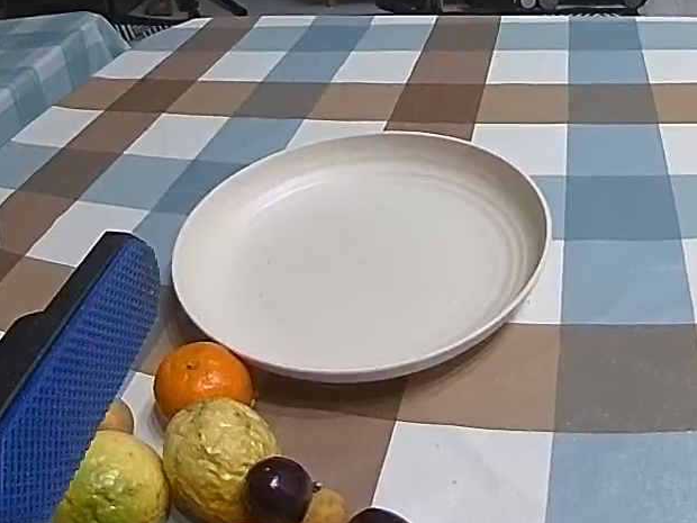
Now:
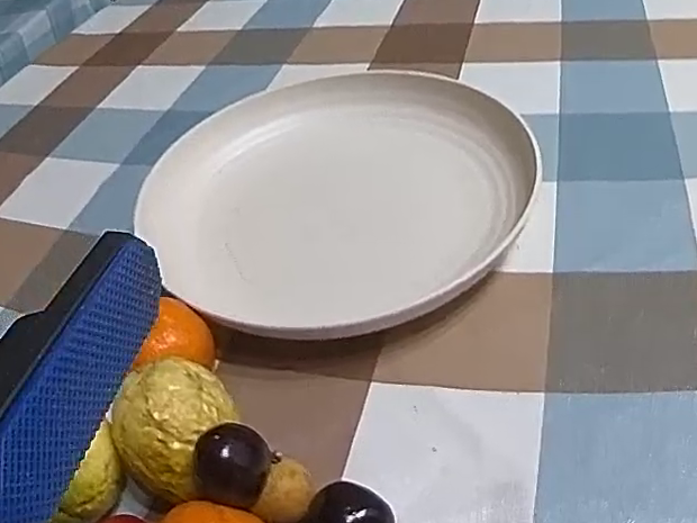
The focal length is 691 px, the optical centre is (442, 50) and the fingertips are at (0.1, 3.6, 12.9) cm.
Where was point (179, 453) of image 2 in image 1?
[230, 483]
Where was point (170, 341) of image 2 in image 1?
[214, 382]
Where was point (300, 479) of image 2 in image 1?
[337, 506]
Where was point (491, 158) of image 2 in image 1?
[504, 217]
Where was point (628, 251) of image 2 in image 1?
[629, 305]
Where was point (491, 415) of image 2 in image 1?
[505, 452]
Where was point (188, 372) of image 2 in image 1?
[236, 412]
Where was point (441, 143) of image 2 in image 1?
[457, 202]
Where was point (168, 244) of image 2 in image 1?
[203, 292]
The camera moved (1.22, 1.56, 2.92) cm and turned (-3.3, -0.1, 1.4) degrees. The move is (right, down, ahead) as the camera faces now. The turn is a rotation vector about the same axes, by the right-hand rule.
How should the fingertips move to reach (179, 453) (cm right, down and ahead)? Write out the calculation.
Same point in image 1: (230, 483)
Lens distortion: too large to triangulate
Depth by eye ~ 18.5 cm
Right of the camera ~ -8.5 cm
Down from the camera ~ 13.1 cm
From the fingertips = (right, down, depth) - fingertips = (-8.5, 13.1, 18.5) - (0.1, 3.6, 12.9) = (-8.6, 9.5, 5.6) cm
Would the fingertips close on that exact spot? no
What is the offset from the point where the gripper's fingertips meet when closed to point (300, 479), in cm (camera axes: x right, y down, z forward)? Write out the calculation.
Same point in image 1: (337, 506)
Lens distortion: too large to triangulate
Depth by eye ~ 19.1 cm
Right of the camera ~ -4.6 cm
Down from the camera ~ 14.1 cm
From the fingertips = (right, down, depth) - fingertips = (-4.6, 14.1, 19.1) - (0.1, 3.6, 12.9) = (-4.7, 10.5, 6.2) cm
Would the fingertips close on that exact spot? no
